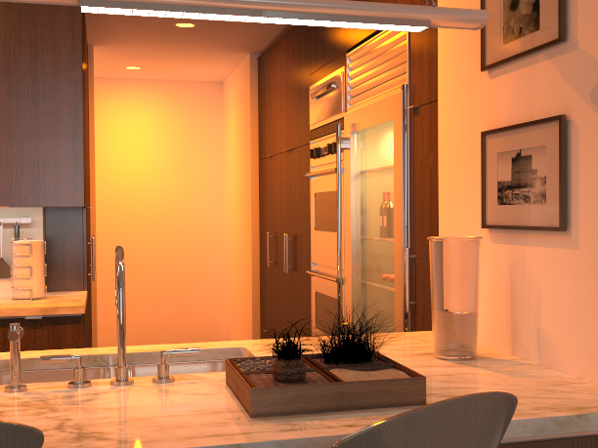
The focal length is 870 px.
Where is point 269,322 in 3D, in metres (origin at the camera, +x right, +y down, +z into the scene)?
(-0.22, 0.74, 6.51)

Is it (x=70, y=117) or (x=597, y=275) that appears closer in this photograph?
(x=597, y=275)

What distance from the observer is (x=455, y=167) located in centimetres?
290

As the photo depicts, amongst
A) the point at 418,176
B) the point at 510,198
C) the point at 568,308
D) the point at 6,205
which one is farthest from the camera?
the point at 6,205

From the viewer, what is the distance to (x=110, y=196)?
324 inches

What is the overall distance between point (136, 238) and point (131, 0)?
6.31 m

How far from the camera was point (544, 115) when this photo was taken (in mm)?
2296

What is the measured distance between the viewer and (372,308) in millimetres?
3970

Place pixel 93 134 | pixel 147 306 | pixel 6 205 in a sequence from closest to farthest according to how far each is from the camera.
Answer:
pixel 6 205 → pixel 93 134 → pixel 147 306

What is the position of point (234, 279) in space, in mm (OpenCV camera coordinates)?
(-564, 496, 7776)

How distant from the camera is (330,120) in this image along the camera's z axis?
4.64 meters

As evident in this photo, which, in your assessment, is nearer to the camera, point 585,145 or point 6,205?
point 585,145

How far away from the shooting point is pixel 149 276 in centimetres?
830

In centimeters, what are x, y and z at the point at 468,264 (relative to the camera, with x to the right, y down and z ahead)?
(48, 11, 241)

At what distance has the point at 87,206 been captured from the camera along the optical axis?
5.32 m

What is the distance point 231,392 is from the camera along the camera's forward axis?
2.05 meters

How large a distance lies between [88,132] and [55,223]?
1498 mm

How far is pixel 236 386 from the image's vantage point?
6.50 ft

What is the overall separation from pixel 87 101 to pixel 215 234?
2.75 m

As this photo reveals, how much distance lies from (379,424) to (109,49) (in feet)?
19.5

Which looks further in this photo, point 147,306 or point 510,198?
point 147,306

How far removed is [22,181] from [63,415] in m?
2.72

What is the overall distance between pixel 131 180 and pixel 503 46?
6148 mm
